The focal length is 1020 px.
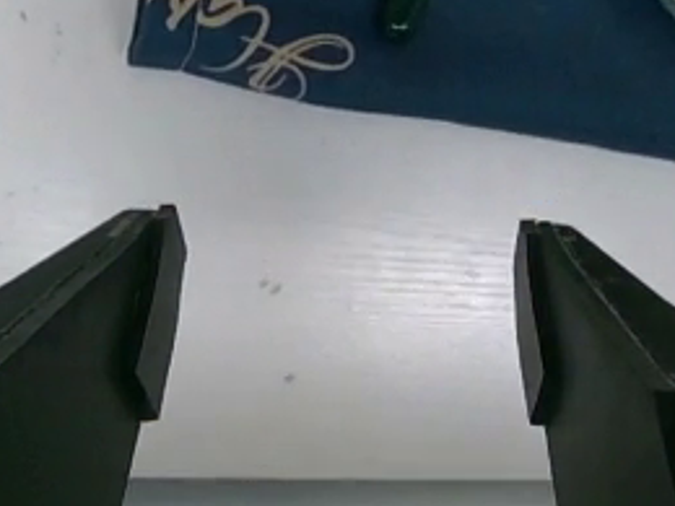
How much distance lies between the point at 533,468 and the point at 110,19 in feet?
0.861

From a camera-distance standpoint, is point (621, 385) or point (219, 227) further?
point (219, 227)

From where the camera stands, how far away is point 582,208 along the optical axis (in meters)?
0.408

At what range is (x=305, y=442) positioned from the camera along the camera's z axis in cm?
42.0

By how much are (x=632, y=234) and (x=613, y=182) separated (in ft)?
0.085

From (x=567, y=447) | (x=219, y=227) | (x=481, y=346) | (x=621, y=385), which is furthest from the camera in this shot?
(x=481, y=346)

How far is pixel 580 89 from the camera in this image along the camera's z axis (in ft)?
1.217

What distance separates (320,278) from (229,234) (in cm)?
4.0

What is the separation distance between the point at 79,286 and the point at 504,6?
27.0 centimetres

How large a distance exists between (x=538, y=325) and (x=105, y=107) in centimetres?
24.1

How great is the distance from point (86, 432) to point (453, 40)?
10.28 inches

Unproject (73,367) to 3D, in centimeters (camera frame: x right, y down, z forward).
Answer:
(-2.9, 1.2, 11.5)

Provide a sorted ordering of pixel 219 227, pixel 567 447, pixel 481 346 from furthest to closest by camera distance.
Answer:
pixel 481 346
pixel 219 227
pixel 567 447

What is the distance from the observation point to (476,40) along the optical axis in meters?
0.356

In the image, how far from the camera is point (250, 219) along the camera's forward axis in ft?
1.232

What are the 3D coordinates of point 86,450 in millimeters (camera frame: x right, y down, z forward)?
(-28, 22, 121)

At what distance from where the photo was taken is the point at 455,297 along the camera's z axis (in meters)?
0.410

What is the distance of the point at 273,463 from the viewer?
16.52 inches

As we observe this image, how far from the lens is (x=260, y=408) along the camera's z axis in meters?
0.408

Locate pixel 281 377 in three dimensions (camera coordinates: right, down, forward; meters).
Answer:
(-0.021, 0.047, 0.405)

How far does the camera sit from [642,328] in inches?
3.92
